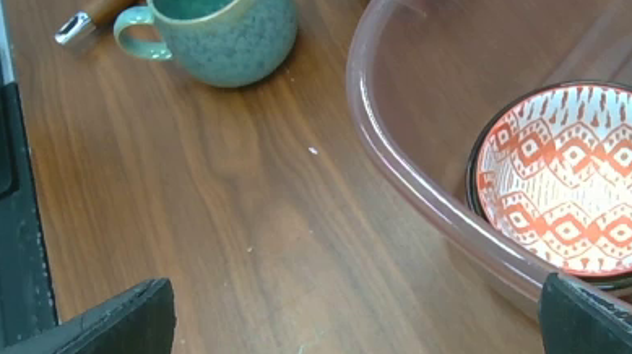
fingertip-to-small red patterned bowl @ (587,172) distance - 284 mm
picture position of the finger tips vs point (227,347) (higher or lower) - Higher
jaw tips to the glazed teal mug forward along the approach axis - 312 mm
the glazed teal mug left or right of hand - Left
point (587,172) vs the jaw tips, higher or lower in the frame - Higher
